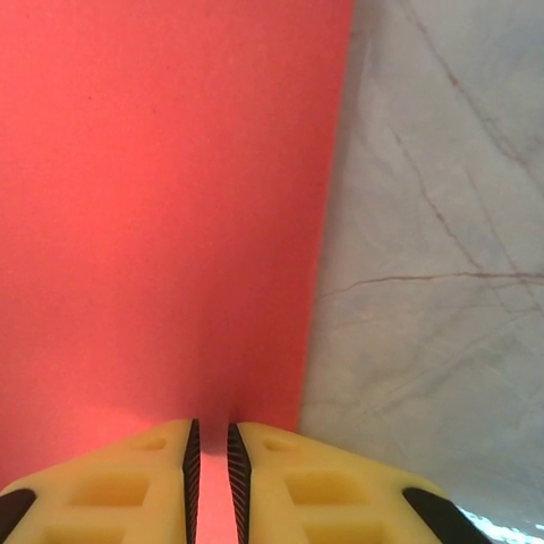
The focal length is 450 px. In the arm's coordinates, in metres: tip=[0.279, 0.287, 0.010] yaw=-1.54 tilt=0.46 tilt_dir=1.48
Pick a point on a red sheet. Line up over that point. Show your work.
Red sheet: at (95, 176)
Going straight down, the gripper lands at: (217, 441)
Error right in the picture ≈ -0.021 m
Error up in the picture ≈ 0.054 m
Picture right, in the arm's axes = (cos(yaw), sin(yaw)) = (cos(-1.54), sin(-1.54)) = (0.031, -1.000)
Picture up, in the arm's axes = (-sin(yaw), cos(yaw)) = (1.000, 0.031)
Move = error right × picture right + error up × picture up = -0.021 × (0.031, -1.000) + 0.054 × (1.000, 0.031) = (0.053, 0.023) m
New position = tip + move = (0.279, 0.287) + (0.053, 0.023) = (0.332, 0.310) m
Length of the move = √(0.053² + 0.023²) = 0.058 m
Lined up before moving (within 0.02 m)? 0.058 ≥ 0.02, so no
